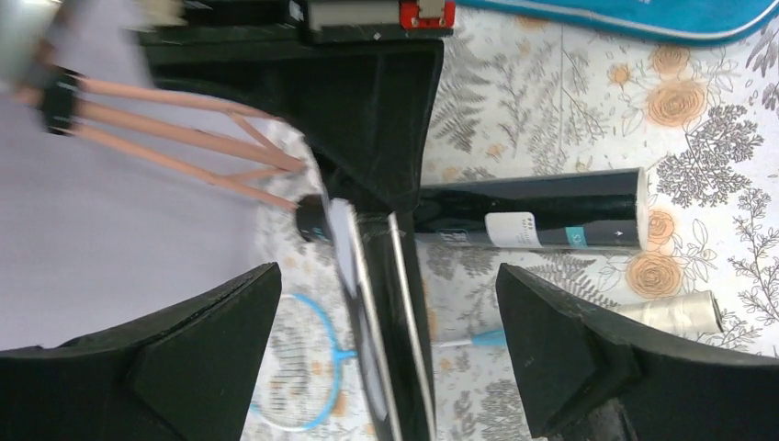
- Sorting the black tube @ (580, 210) and the white-wrapped racket handle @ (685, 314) by pixel row counted from the top, smallest first, which ends up first in the list: the black tube or the white-wrapped racket handle?
- the black tube
- Which direction in the camera image, right or left, would you advise sending the gripper so it ends up farther from the white-wrapped racket handle?
- left
- To keep a napkin apart from the black tube, which side of the photo, left or right, should it be placed on?
- left
- If you slide a card upward over the picture from the bottom, which of the black tube or the white-wrapped racket handle disappears sooner?
- the white-wrapped racket handle
